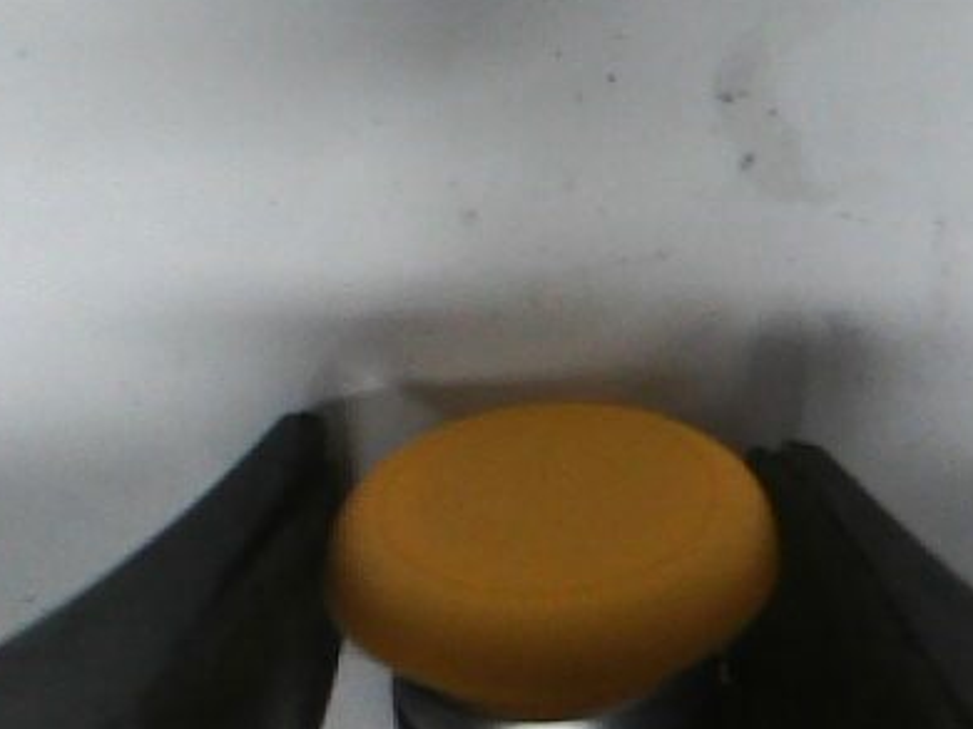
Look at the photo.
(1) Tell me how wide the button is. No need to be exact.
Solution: 36 millimetres
